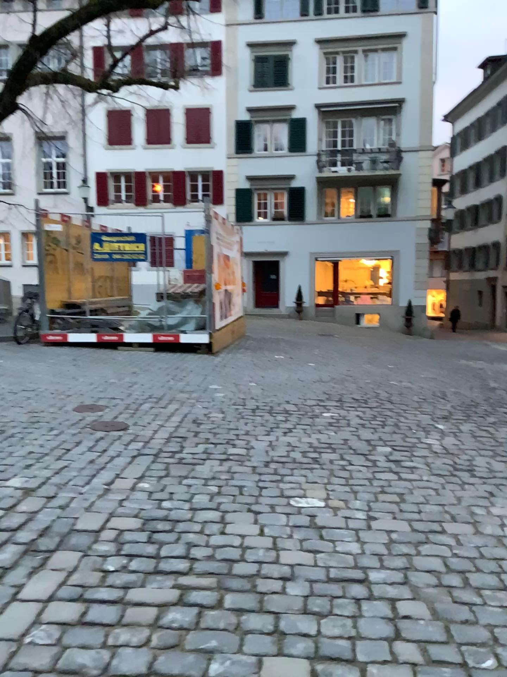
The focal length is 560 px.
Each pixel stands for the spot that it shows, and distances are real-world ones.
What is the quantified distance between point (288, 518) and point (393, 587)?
77 centimetres

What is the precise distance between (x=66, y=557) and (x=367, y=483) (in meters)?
1.87

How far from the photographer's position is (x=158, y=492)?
3338mm

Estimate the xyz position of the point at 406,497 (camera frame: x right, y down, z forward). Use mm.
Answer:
(921, 990, 3334)

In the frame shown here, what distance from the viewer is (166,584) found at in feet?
7.73

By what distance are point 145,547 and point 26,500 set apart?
36.3 inches

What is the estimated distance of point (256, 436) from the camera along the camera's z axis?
14.9 feet

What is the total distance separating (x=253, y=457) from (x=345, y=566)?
156 cm

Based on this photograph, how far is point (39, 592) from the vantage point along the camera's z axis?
7.48ft

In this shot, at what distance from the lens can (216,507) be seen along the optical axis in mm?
3135

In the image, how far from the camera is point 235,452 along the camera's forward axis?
413cm

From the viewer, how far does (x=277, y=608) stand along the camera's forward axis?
2.19m

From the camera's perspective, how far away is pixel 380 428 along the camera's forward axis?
4.80m

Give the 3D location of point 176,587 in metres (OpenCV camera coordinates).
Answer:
(-0.32, 1.07, 2.34)

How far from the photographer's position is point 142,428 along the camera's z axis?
4.62 m

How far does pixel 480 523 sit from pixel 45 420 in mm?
3482

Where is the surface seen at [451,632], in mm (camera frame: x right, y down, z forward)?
(741, 1118, 2078)
